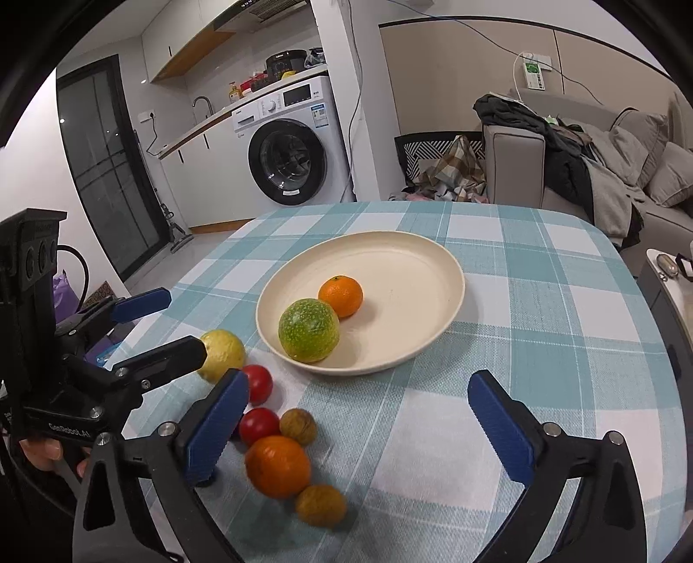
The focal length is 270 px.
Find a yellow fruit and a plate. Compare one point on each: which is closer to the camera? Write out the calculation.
Yellow fruit: at (321, 505), depth ≈ 10.8 cm
Plate: at (412, 282), depth ≈ 26.4 cm
Comparison: 10.8 < 26.4
Answer: yellow fruit
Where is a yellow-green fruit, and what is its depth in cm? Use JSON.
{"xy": [297, 425], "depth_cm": 15.2}
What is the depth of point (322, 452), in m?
0.16
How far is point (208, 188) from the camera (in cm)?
167.3
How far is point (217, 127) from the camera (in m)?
1.27
